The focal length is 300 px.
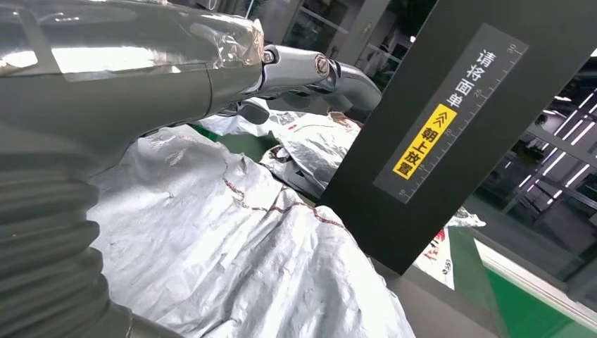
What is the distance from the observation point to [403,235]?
388 mm

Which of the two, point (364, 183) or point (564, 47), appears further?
point (364, 183)

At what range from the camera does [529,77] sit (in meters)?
0.30

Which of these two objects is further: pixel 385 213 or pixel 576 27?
pixel 385 213

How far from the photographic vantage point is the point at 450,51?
31.5cm

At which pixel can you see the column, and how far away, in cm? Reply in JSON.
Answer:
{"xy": [450, 133], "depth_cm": 33.6}

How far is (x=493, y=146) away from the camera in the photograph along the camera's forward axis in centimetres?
32.6

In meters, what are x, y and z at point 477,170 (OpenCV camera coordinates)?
(0.200, 0.004, 0.338)

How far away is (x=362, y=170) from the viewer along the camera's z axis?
383 millimetres

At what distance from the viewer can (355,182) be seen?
39.1 centimetres

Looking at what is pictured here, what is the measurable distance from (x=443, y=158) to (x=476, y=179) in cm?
4.2

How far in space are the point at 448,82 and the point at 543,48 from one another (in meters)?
0.09

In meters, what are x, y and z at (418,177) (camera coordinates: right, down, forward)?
(0.143, 0.012, 0.362)

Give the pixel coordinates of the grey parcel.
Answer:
(232,260)

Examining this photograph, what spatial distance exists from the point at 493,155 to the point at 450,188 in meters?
0.06

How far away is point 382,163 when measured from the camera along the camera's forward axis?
37.3 cm

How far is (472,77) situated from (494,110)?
43mm

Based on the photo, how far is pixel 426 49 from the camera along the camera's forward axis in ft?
1.06

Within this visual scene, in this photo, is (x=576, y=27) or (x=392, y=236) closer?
(x=576, y=27)
